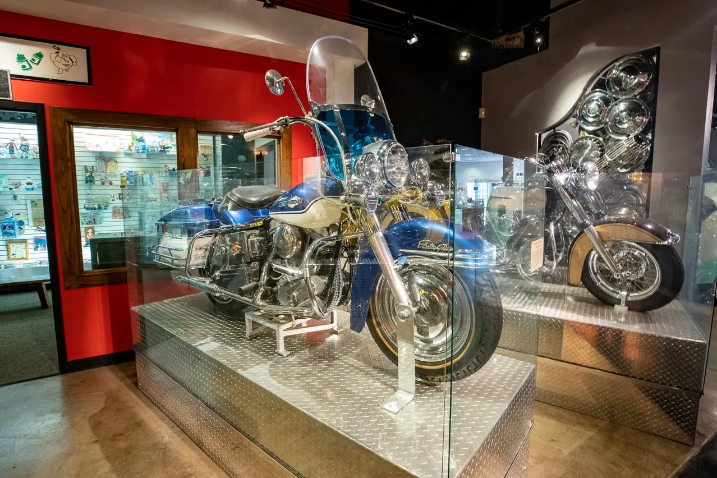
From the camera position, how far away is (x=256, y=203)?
2352 mm

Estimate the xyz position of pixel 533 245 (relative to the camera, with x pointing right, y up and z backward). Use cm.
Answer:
(93, -3, -199)

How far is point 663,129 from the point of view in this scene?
3.86 m

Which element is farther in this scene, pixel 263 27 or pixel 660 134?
pixel 660 134

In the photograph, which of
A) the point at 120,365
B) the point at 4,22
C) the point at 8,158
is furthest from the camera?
the point at 8,158

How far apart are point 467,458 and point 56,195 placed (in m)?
3.45

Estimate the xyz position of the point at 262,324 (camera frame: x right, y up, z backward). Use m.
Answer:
(-0.61, -0.54, -2.46)

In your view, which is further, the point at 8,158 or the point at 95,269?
the point at 8,158

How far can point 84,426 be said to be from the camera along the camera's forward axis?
247 centimetres

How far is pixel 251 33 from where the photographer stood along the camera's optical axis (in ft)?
10.6

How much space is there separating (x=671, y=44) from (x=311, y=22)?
3646 millimetres

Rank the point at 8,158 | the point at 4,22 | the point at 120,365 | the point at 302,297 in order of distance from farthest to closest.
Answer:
the point at 8,158 > the point at 120,365 > the point at 4,22 > the point at 302,297

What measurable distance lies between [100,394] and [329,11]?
3802 millimetres

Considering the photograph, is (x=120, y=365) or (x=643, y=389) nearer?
(x=643, y=389)

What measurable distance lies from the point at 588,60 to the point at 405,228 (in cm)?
441

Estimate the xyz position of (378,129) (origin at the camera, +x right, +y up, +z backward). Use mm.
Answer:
(98, 532, -1836)

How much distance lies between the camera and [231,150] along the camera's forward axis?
3777 millimetres

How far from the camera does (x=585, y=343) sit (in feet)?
8.03

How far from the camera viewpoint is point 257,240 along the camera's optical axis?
2420mm

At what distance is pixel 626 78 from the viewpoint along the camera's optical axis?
4.09m

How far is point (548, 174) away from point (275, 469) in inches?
101

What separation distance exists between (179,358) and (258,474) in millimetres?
913

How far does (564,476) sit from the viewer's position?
193 cm
